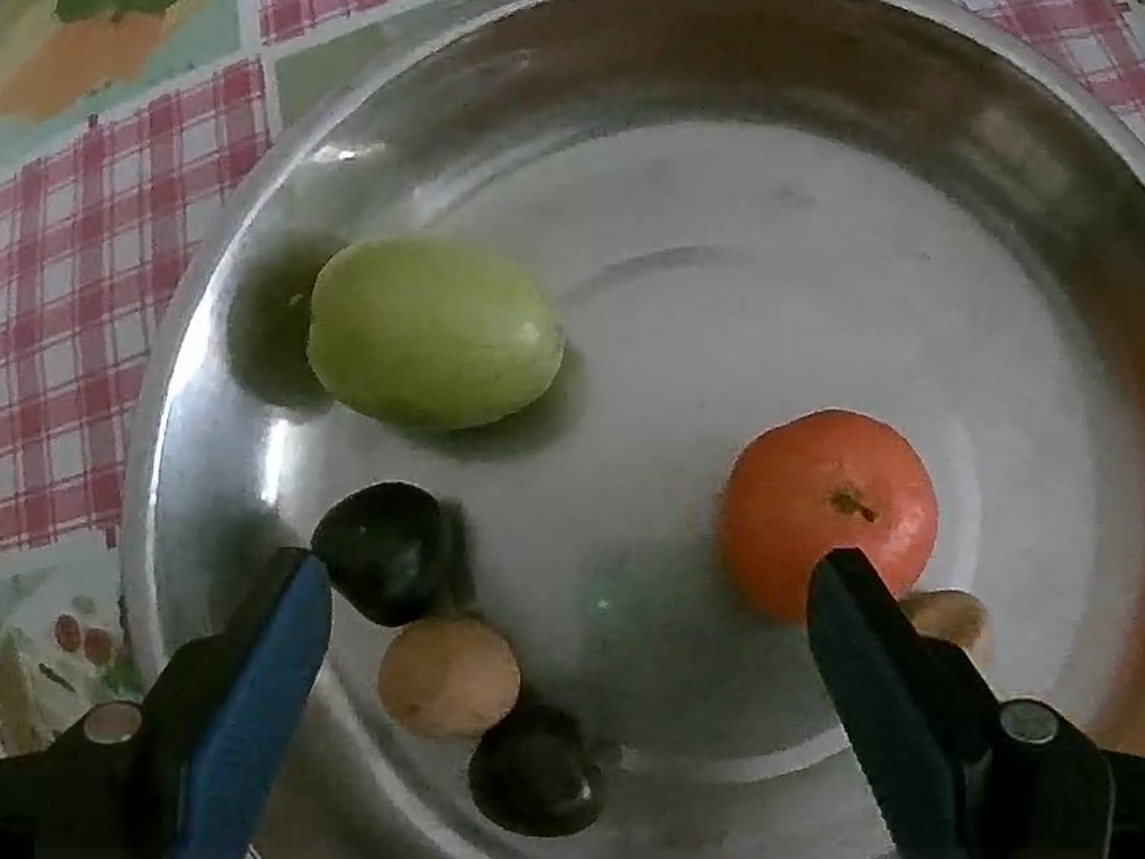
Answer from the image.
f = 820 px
Pretend the robot grabs the green fruit at (x=430, y=332) and brings it to the silver plate at (x=782, y=189). Does the gripper carry it left or right in the frame? Right.
Tell me whether the orange fruit at (x=820, y=482) is left or right of the green fruit at (x=430, y=332) in the image. Right.
Does the green fruit at (x=430, y=332) measure under 3 cm across? Answer yes or no. No.
To be placed on the green fruit at (x=430, y=332), does the orange fruit at (x=820, y=482) have to go down or up in the frame? Up.
